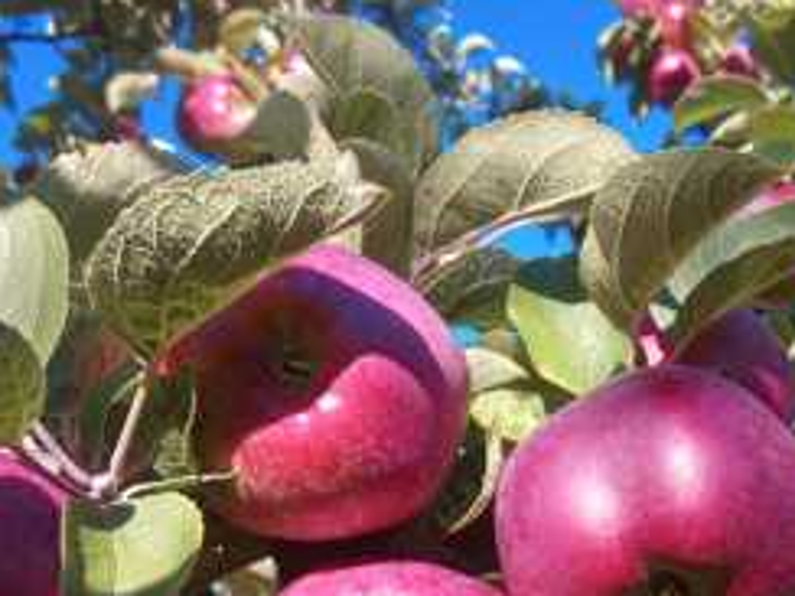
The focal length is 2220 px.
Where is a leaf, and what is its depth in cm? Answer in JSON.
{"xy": [213, 242], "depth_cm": 46.1}
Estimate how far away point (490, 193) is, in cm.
59.7
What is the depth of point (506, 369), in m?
0.60
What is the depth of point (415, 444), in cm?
50.8
